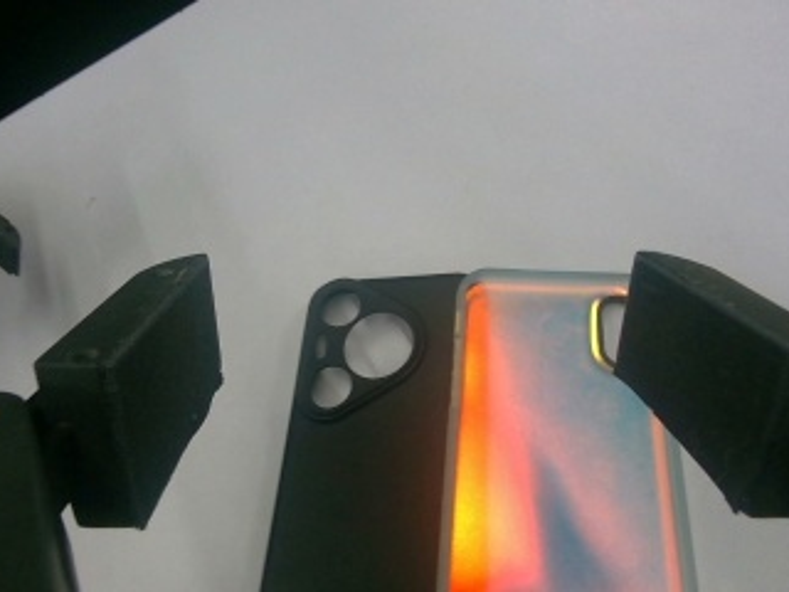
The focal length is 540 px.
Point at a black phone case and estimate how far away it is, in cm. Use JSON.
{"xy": [353, 536], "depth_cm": 17.8}
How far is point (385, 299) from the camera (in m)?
0.222
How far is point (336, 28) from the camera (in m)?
0.345
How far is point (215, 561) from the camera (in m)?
0.198
